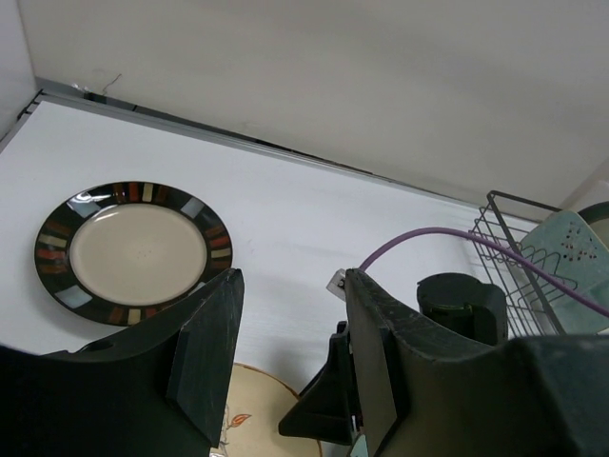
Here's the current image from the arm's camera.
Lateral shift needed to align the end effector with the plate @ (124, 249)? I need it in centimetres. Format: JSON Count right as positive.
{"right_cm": -22.1}
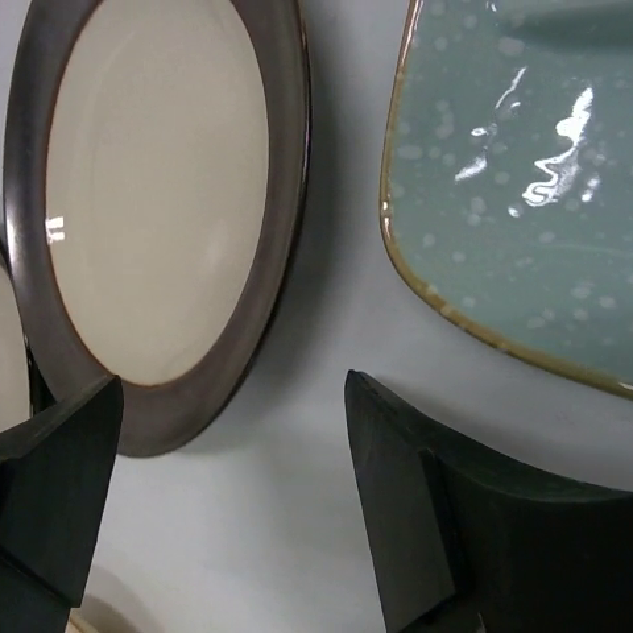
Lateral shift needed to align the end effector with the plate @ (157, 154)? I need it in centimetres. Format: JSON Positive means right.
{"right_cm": -3.6}
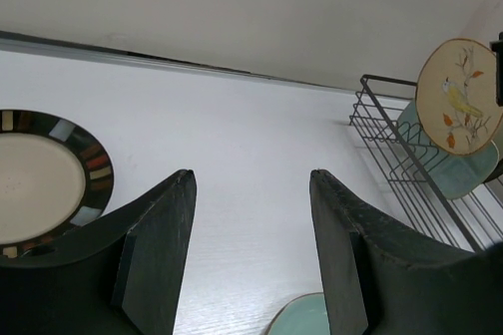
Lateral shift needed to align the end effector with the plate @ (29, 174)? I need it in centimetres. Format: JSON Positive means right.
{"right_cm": -27.6}
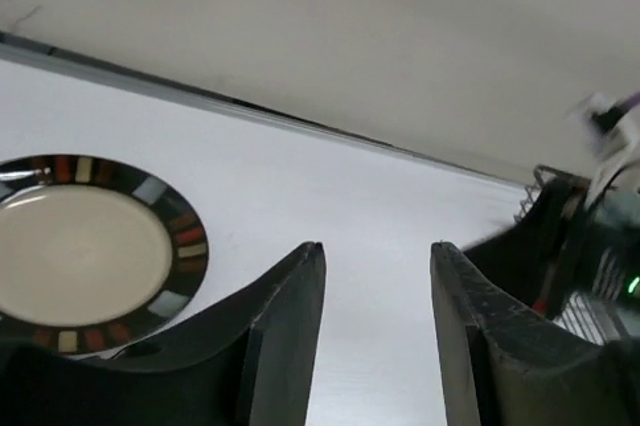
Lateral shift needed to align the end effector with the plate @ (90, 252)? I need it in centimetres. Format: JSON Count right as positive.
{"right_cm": -26.9}
